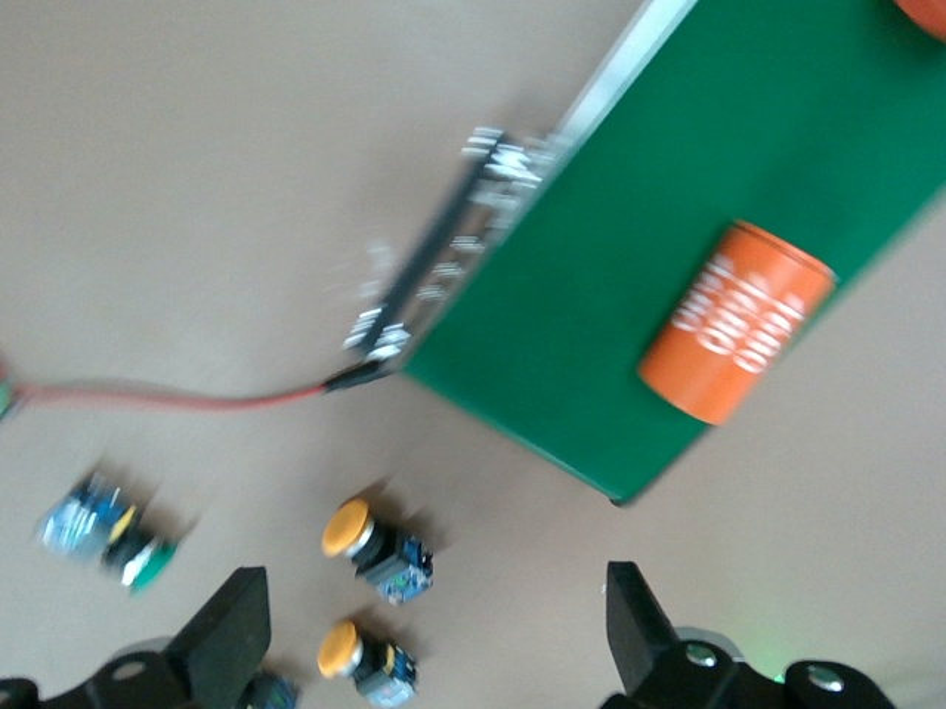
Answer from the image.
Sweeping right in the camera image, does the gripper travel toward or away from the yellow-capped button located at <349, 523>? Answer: away from
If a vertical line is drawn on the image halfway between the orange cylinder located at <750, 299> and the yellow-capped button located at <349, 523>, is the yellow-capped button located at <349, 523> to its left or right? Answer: left
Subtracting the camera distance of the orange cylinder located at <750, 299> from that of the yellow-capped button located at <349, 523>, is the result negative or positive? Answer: positive
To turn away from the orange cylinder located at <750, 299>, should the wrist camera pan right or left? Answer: left
